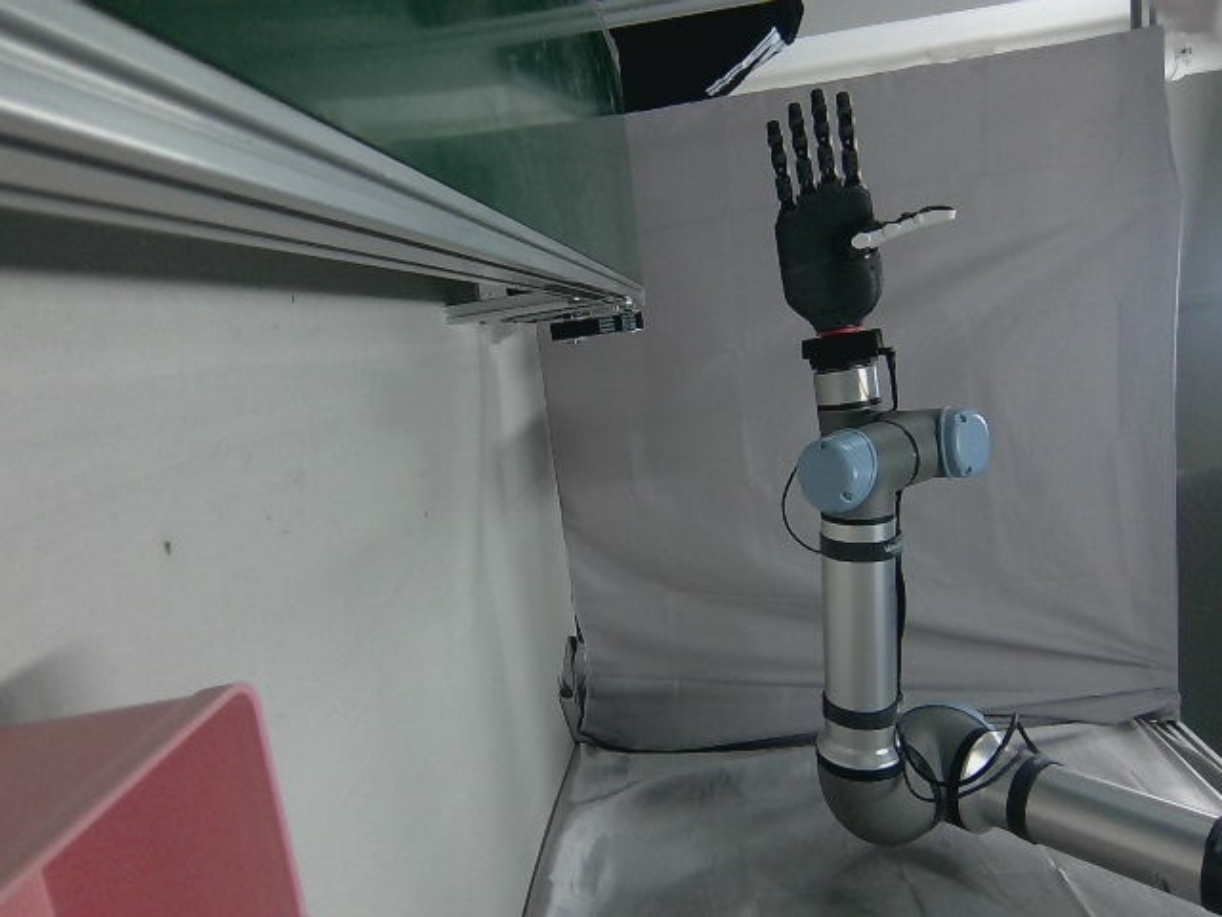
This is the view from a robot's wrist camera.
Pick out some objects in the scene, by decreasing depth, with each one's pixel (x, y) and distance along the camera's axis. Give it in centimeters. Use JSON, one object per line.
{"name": "gray cloth curtain", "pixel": [1043, 583], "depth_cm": 135.2}
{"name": "pink plastic bin", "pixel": [170, 809], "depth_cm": 33.5}

